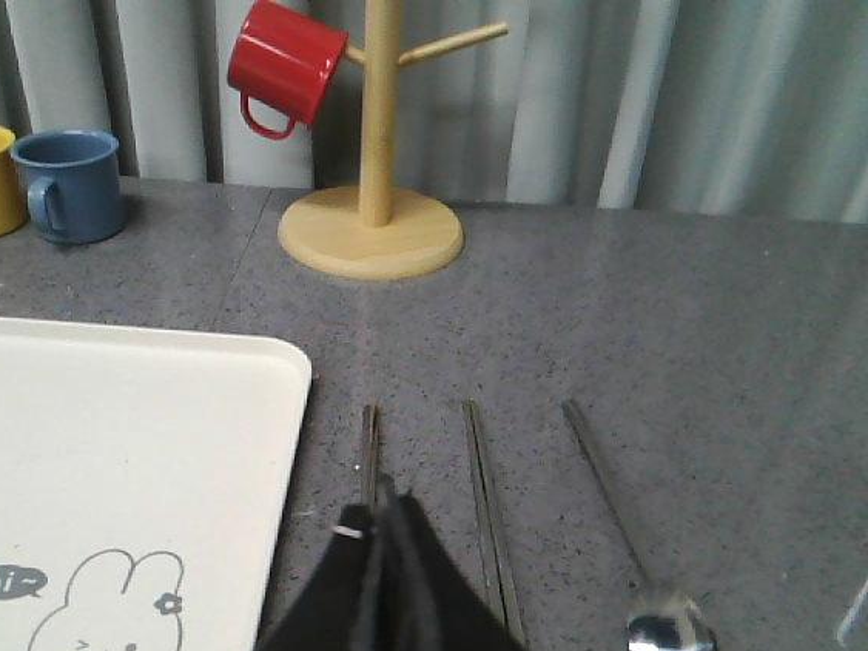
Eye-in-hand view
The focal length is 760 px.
Judging by eye, the tray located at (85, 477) is 15.0in from the camera.
The spoon sits 10.0in from the gripper's fingertips.
For alignment with the tray, the direction of travel is left.
